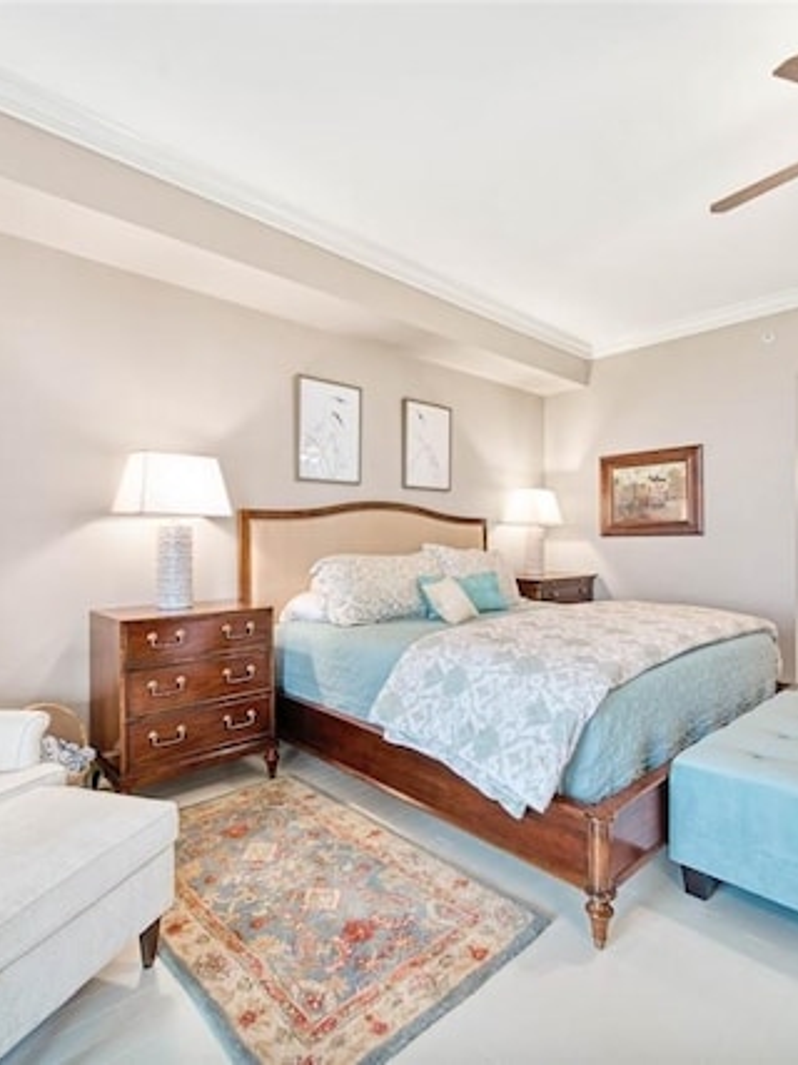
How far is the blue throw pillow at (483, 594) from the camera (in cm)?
362.2
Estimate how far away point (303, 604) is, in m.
3.383
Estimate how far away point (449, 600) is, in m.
3.275
